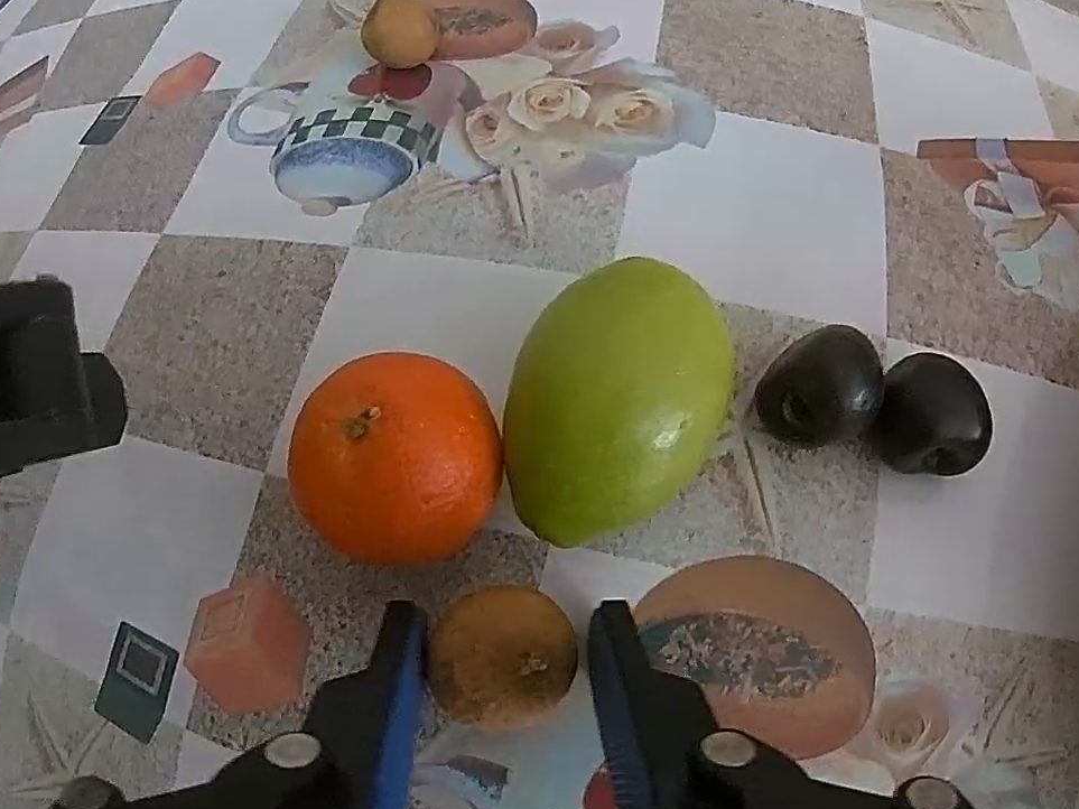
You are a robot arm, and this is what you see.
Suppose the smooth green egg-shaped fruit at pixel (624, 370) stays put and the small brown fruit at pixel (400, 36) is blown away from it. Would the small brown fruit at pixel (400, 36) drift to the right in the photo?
no
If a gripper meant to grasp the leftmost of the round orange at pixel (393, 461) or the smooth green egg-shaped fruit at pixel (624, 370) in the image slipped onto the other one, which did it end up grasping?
the smooth green egg-shaped fruit
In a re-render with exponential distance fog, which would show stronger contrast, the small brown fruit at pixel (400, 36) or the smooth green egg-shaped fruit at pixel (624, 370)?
the smooth green egg-shaped fruit
